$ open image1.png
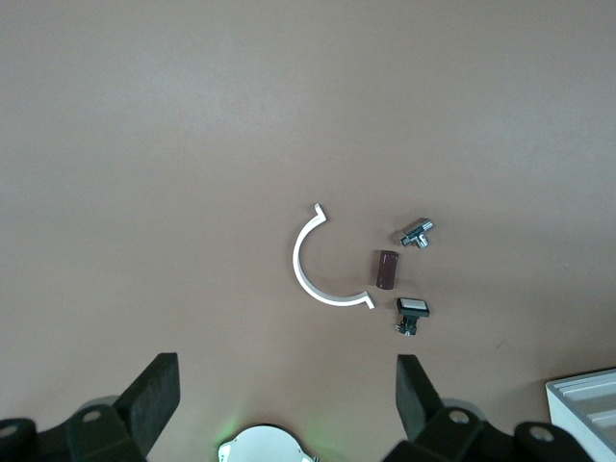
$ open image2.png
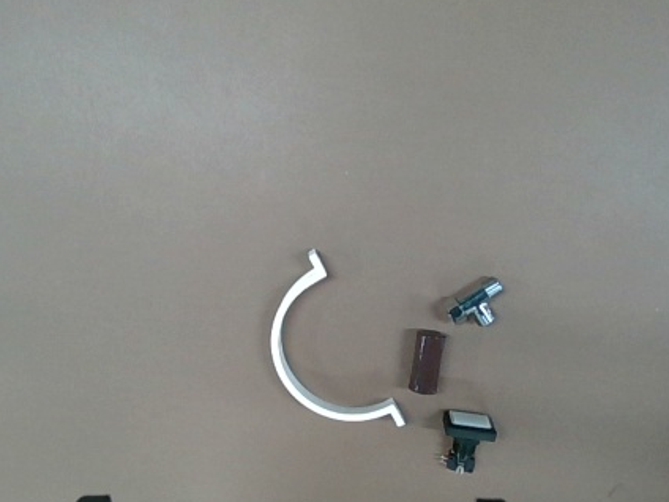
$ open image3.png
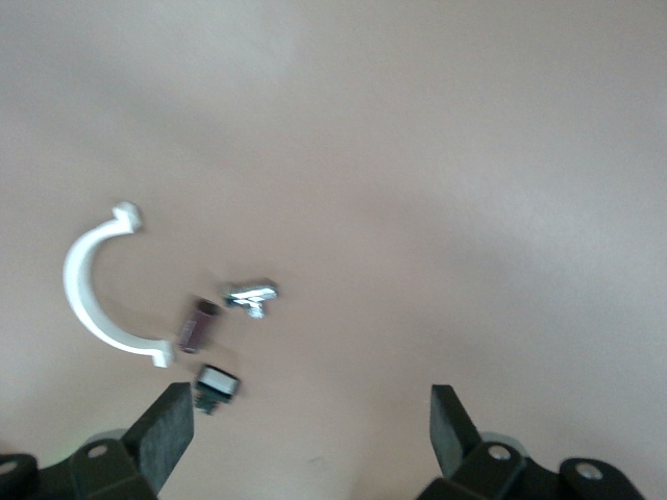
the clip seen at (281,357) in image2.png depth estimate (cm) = 61.2
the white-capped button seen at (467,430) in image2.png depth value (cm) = 60.0
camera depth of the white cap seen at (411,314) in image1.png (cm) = 62.3
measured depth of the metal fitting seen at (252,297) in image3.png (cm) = 46.3
